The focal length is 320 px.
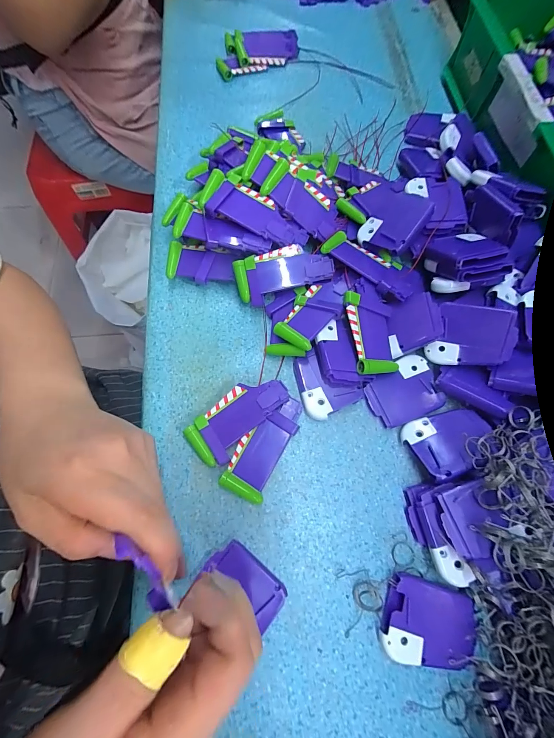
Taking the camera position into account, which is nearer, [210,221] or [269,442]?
[269,442]

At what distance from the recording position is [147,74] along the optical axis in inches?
23.56

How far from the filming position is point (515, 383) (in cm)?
24.6

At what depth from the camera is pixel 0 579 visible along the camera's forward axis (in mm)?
200

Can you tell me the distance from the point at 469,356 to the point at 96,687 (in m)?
0.305

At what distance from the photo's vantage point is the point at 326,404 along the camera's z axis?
272 millimetres

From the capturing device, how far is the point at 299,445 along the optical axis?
272mm

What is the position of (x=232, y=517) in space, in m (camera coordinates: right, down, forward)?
(-0.036, 0.119, 0.253)

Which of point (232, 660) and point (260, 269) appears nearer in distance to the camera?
point (232, 660)

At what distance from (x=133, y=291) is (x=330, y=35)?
23.05 inches

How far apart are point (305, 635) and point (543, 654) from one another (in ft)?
0.492

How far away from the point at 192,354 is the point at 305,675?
25.9 cm

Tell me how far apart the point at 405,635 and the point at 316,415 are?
163 millimetres

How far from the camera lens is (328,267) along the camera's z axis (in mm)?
297

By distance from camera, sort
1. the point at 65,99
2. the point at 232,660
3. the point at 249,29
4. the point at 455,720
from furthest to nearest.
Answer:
the point at 65,99, the point at 249,29, the point at 455,720, the point at 232,660

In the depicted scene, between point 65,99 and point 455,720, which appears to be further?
point 65,99

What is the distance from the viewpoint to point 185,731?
128mm

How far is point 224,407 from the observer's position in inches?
10.64

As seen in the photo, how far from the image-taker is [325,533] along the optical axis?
0.820ft

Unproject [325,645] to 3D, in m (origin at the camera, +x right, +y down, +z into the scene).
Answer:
(0.034, 0.198, 0.227)

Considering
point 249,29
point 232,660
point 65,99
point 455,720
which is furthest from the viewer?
point 65,99

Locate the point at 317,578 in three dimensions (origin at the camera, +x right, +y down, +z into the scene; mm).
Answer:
(31, 159, 240)

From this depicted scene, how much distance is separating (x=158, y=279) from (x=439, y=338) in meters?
0.273
